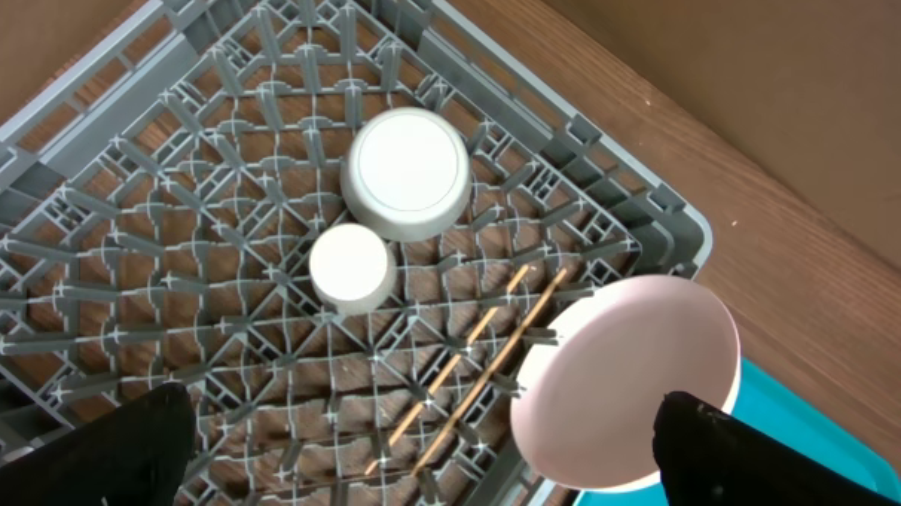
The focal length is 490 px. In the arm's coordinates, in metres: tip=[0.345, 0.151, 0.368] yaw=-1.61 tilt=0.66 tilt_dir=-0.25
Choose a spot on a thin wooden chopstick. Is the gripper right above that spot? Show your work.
Thin wooden chopstick: pixel (522, 270)
Going straight down, the gripper lands at: (360, 348)
Offset right in the picture ≈ 0.155 m
Offset up in the picture ≈ 0.076 m
Picture right, in the arm's axes = (cos(yaw), sin(yaw)) = (cos(-1.61), sin(-1.61)) = (-0.039, -0.999)
Picture up, in the arm's axes = (-sin(yaw), cos(yaw)) = (0.999, -0.039)
Move = offset right * picture right + offset up * picture up = 0.155 * (-0.039, -0.999) + 0.076 * (0.999, -0.039) = (0.070, -0.158) m
Goal = tip + move = (0.345, 0.151) + (0.070, -0.158) = (0.415, -0.007) m
Distance to move = sqrt(0.070^2 + (-0.158)^2) = 0.173 m
Lined up (within 0.02 m)? 0.173 >= 0.02, so no
